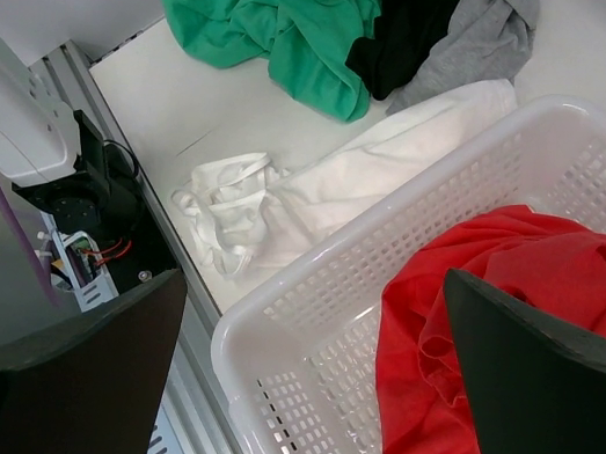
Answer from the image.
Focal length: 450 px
(1) The white cloth at <300, 206>: how far in front of the fingers, along the direction the hand points?
Solution: approximately 9.3 in
(2) Gripper tips nearest to the gray garment at <486, 44> or the red garment at <574, 272>?
Solution: the red garment
(3) distance gripper fingertips→the white basket at <293, 348>?
Solution: approximately 10.6 in
(4) I need to line up with the white cloth at <300, 206>. How far sideways?
Solution: 0.6 in left
